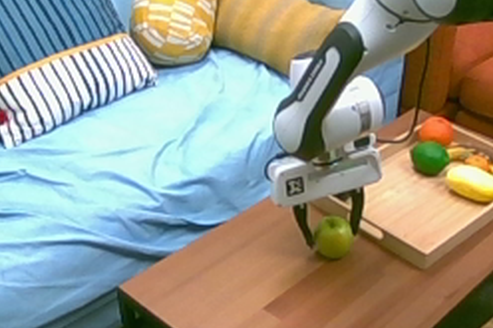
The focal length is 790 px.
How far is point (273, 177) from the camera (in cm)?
132.7
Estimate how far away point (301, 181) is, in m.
1.34
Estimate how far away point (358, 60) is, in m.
1.04
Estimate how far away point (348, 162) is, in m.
1.35
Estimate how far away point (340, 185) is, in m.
1.36
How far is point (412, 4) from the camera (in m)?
0.98
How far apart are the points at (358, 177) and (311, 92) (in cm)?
29.6
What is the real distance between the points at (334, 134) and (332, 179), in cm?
19.7
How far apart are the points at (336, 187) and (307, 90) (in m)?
0.29
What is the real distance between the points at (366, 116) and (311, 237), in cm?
28.8
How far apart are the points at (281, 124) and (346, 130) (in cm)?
9.8
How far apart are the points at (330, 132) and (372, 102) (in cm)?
9.1
